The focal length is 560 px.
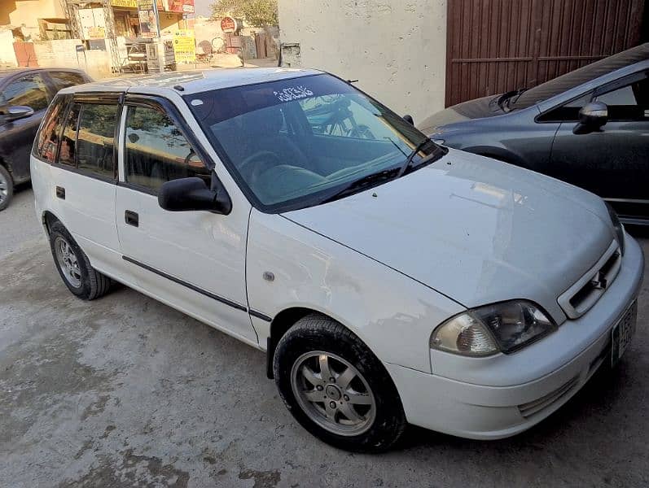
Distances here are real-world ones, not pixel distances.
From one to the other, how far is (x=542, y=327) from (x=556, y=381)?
0.21 meters

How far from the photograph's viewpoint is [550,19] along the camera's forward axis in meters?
7.57

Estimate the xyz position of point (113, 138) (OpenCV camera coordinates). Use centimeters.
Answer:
(-135, -67, 360)

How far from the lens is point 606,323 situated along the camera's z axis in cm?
233

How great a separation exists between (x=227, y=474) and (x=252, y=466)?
0.12 m

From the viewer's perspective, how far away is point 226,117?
3082 millimetres

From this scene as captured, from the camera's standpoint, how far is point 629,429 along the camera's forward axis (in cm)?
260

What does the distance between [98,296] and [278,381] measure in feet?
7.77

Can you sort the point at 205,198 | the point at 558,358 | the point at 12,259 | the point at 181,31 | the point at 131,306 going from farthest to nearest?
the point at 181,31 → the point at 12,259 → the point at 131,306 → the point at 205,198 → the point at 558,358

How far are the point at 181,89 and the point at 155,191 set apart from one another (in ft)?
1.99

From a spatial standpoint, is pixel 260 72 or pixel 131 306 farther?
pixel 131 306

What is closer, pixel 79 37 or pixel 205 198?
pixel 205 198

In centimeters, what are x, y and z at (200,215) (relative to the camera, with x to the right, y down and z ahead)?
(-65, -15, 294)

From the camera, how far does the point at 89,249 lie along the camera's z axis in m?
4.04

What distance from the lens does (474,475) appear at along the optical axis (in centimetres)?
246

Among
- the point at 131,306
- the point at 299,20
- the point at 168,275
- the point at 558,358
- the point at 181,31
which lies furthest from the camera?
the point at 181,31

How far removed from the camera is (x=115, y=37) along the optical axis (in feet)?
113

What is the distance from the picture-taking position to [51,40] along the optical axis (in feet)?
109

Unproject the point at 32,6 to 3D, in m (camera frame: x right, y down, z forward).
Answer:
(-18.19, -14.82, 34.97)

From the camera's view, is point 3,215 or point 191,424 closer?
point 191,424

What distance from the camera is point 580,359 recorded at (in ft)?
7.26

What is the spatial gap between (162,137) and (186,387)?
4.80ft

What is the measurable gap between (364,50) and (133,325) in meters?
5.99
